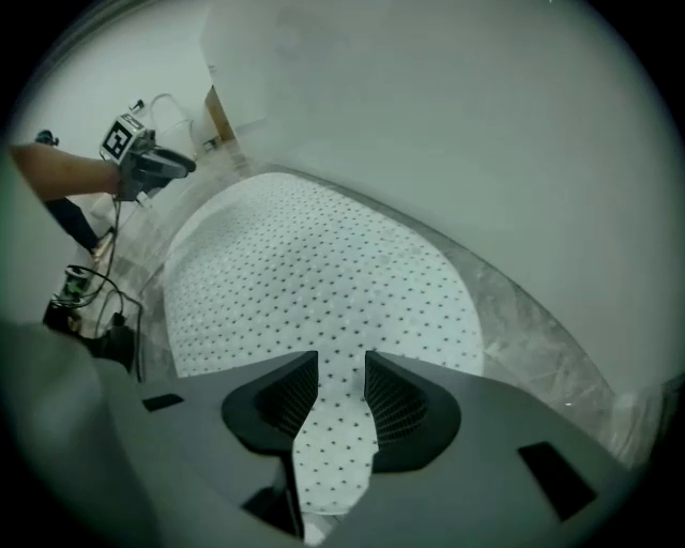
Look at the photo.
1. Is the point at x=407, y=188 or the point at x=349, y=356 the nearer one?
point at x=349, y=356
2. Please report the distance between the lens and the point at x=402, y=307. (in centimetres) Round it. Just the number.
17
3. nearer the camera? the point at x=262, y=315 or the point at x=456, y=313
point at x=456, y=313
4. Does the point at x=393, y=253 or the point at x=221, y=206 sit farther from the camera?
point at x=221, y=206
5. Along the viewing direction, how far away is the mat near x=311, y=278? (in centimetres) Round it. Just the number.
20
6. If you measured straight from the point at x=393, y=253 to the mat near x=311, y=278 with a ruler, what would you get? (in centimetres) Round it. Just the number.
11
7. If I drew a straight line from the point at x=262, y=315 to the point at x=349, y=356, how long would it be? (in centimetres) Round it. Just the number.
11
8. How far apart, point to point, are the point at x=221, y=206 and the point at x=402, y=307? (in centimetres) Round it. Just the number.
47
